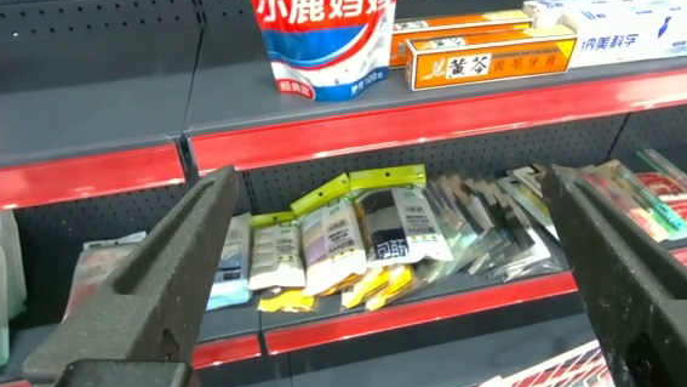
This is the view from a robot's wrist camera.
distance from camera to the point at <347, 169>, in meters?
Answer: 0.830 meters
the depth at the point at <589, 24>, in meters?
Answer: 0.427 meters
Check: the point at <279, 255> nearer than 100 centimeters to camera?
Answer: yes
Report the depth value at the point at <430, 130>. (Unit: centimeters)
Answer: 42.1 centimeters
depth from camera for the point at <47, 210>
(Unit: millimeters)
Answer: 777 millimeters
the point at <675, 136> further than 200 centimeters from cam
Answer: no
